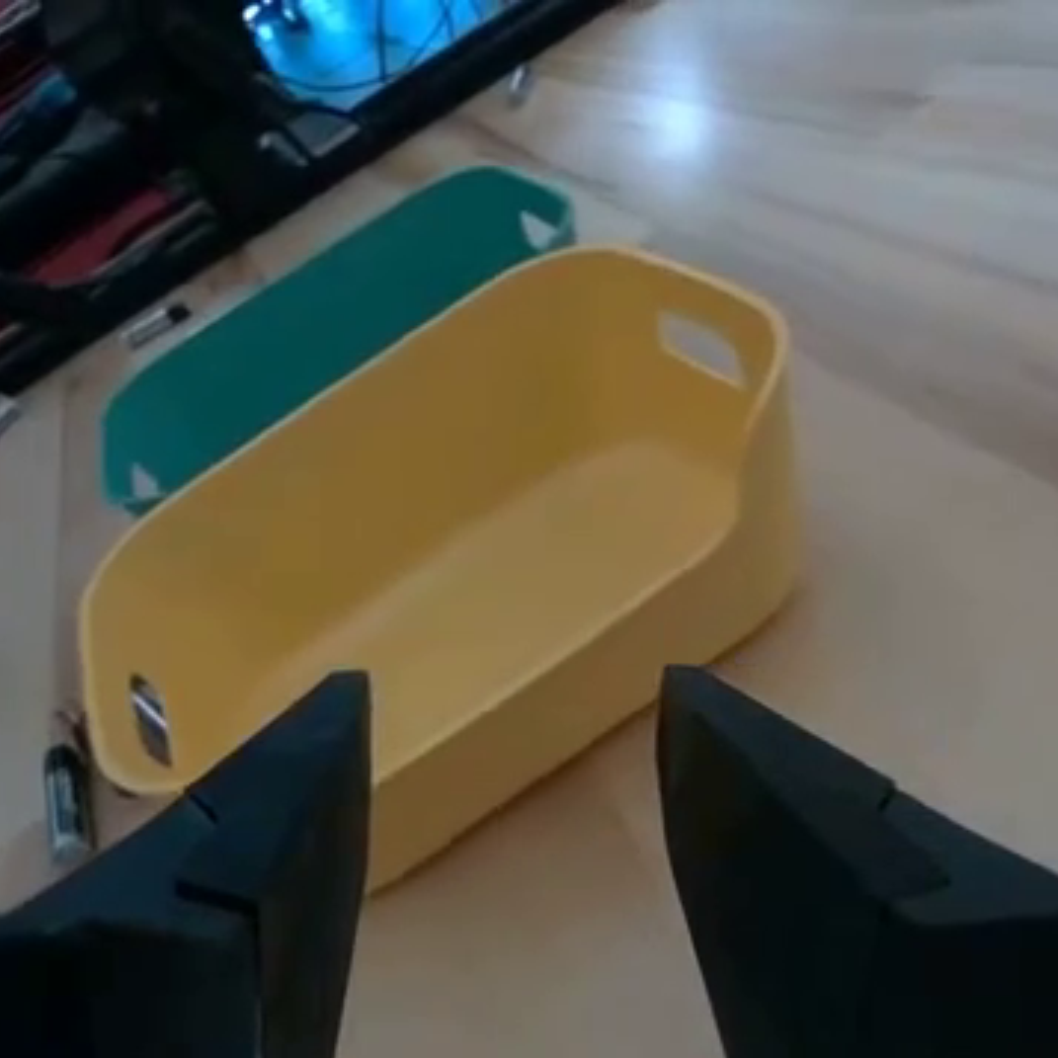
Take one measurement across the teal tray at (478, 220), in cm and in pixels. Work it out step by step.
Actual span ≈ 15.9 cm
Edges: (104, 462), (543, 186)
Apparent span = √((543 − 104)² + (462 − 186)²) = 519 px
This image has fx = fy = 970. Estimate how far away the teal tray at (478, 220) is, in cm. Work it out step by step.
Depth = focal length × actual span / apparent span = 970 × 15.9 / 519 = 29.7 cm
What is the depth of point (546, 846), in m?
0.19
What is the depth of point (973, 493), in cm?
20.6
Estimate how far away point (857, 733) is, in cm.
17.8
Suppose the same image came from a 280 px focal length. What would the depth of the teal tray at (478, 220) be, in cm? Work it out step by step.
Depth = focal length × actual span / apparent span = 280 × 15.9 / 519 = 8.6 cm
